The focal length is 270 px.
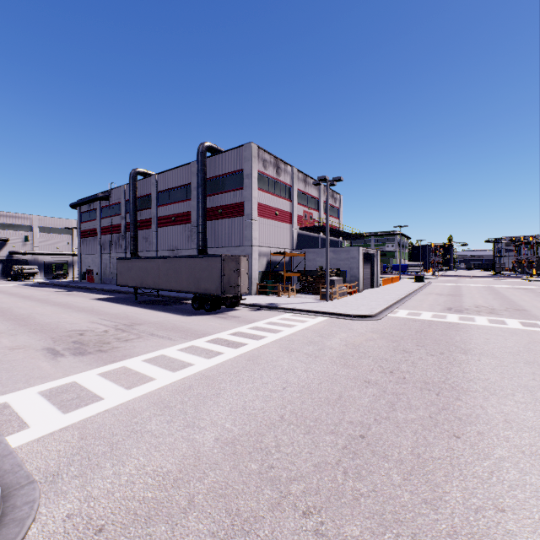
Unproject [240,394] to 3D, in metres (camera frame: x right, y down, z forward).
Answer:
(-0.76, 3.17, 6.88)

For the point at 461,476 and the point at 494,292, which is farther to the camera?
the point at 494,292

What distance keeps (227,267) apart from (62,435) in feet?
43.8

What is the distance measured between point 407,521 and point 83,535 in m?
4.05

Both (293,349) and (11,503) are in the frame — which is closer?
(11,503)

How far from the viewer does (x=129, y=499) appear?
3799 millimetres

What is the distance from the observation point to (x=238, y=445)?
495 cm

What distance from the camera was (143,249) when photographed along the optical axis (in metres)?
37.8

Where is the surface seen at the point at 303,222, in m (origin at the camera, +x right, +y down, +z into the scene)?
(4.37, -6.25, 35.41)

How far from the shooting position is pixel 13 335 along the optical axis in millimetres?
12742

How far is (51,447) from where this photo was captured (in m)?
4.89

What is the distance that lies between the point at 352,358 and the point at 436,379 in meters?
2.58

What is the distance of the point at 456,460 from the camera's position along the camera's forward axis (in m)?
4.55

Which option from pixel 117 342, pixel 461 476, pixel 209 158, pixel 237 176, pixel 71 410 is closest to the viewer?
pixel 461 476

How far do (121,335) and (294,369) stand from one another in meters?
8.82

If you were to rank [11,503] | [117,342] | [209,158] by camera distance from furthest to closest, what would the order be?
[209,158] > [117,342] > [11,503]

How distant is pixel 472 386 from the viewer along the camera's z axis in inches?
288

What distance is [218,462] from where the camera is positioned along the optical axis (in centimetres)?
450

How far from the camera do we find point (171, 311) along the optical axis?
19047mm

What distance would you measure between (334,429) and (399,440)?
119 centimetres

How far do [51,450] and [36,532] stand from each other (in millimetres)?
1785

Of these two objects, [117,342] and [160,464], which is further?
[117,342]

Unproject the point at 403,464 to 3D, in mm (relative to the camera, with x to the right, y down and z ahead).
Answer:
(2208, 3210, 4457)
